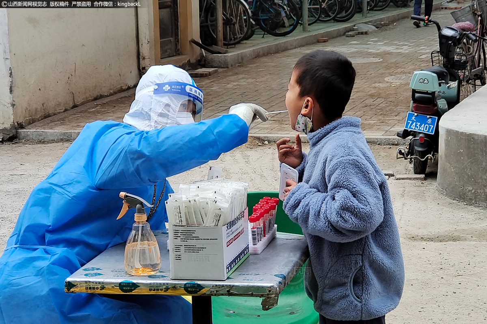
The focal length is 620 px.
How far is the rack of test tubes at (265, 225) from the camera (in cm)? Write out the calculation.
Endpoints: (264, 196), (259, 253)
Real span ≈ 20.1 cm
Span in the image = √((264 − 259)² + (253 − 196)²) = 57 px
Depth = focal length × real span / span in the image = 620 × 20.1 / 57 = 218.6 cm
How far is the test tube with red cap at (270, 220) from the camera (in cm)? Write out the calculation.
Endpoints: (265, 203), (268, 233)
Real span ≈ 10.7 cm
Span in the image = √((268 − 265)² + (233 − 203)²) = 30 px
Depth = focal length × real span / span in the image = 620 × 10.7 / 30 = 221.1 cm
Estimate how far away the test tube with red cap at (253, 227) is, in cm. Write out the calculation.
Endpoints: (252, 214), (255, 245)
Real span ≈ 10.6 cm
Span in the image = √((255 − 252)² + (245 − 214)²) = 31 px
Depth = focal length × real span / span in the image = 620 × 10.6 / 31 = 212.0 cm
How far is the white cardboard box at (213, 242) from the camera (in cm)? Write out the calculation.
Endpoints: (169, 244), (248, 244)
Real span ≈ 23.4 cm
Span in the image = 248 − 169 = 79 px
Depth = focal length × real span / span in the image = 620 × 23.4 / 79 = 183.6 cm
